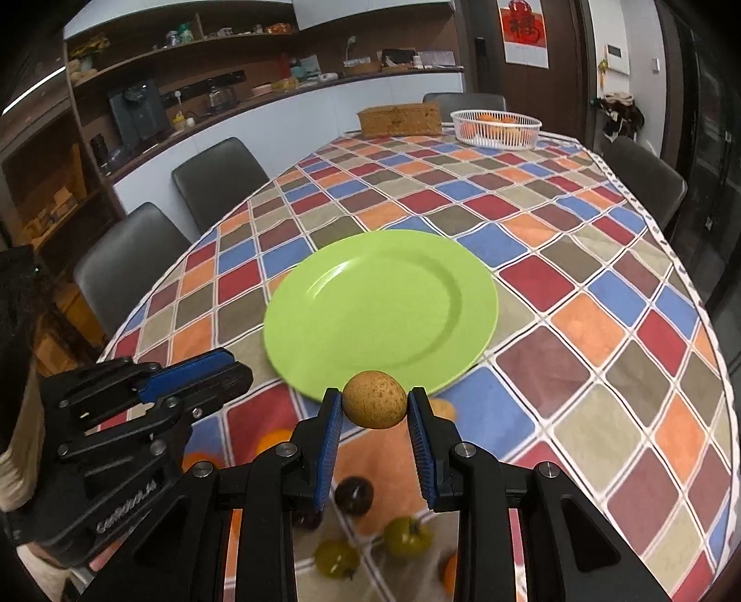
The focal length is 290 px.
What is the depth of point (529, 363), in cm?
20.2
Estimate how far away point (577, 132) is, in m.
1.373
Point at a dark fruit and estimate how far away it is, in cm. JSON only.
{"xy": [353, 494], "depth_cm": 14.4}
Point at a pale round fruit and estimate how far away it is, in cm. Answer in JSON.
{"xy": [374, 400], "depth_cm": 10.8}
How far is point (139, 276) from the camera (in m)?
0.606
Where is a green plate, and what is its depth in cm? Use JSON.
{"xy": [402, 304], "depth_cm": 26.1}
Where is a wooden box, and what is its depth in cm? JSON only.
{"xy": [420, 118], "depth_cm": 67.4}
